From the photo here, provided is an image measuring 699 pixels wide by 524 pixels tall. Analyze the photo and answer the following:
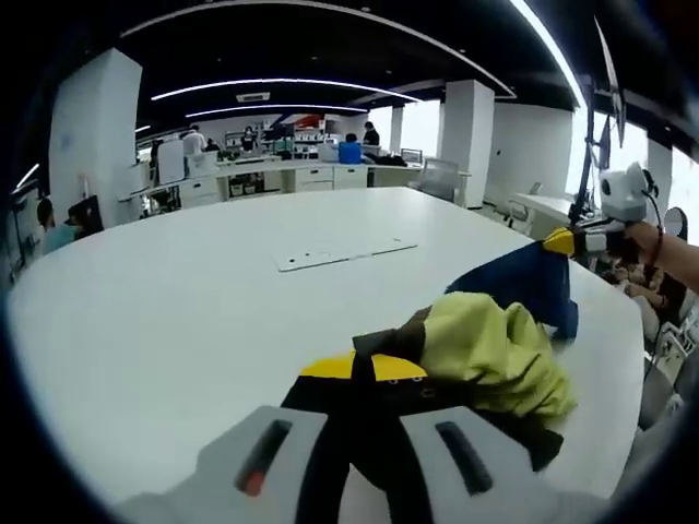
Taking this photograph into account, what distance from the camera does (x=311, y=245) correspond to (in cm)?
46.3

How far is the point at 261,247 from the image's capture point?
1.471 ft

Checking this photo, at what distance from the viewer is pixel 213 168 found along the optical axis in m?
1.688

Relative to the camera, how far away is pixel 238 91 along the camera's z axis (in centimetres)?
368.4

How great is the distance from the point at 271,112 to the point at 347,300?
23.233 ft

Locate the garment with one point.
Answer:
(497, 343)

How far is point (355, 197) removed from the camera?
2.913ft

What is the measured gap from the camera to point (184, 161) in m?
1.445

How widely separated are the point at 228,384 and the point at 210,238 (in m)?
0.421

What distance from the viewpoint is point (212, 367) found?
18.7 centimetres

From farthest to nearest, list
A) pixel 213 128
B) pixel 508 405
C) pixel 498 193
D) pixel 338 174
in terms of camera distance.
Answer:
pixel 213 128 → pixel 498 193 → pixel 338 174 → pixel 508 405

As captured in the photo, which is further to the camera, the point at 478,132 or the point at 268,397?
the point at 478,132

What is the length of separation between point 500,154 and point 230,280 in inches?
211.57

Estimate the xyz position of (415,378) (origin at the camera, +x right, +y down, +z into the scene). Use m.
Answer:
(0.024, 0.052, 0.088)

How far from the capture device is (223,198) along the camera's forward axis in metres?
1.953

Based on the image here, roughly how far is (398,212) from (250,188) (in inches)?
159.75

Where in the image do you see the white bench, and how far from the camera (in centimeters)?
(164, 294), 27.6 centimeters

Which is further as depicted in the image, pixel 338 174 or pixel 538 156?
pixel 538 156

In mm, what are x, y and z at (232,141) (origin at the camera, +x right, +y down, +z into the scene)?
(-3503, -3186, 5035)
